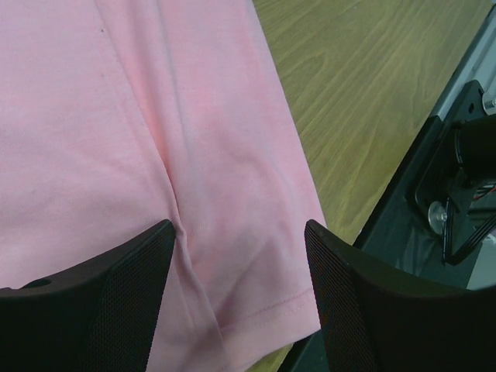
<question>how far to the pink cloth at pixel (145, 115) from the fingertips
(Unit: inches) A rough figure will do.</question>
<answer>3 inches</answer>
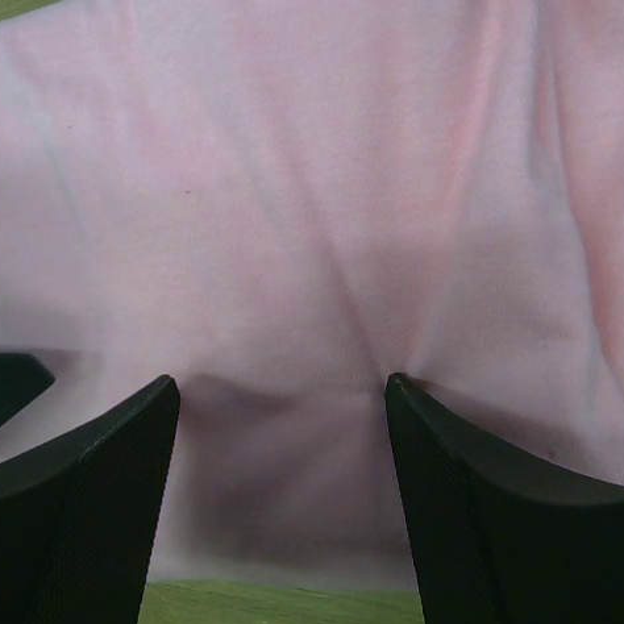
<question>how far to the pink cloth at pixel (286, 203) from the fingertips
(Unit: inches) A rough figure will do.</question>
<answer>2 inches</answer>
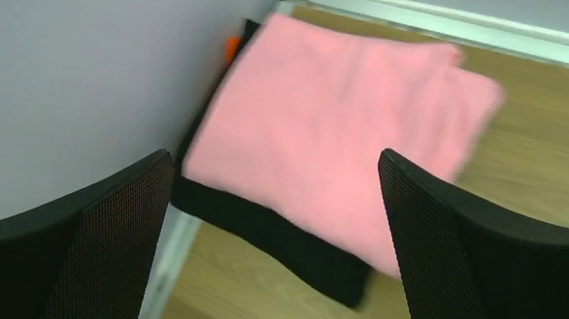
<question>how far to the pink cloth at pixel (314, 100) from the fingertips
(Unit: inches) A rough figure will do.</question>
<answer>9 inches</answer>
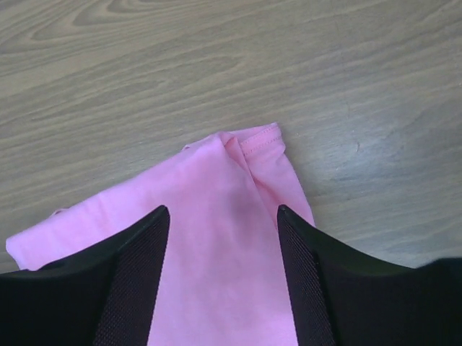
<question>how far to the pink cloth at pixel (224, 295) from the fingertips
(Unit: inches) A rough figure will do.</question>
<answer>4 inches</answer>
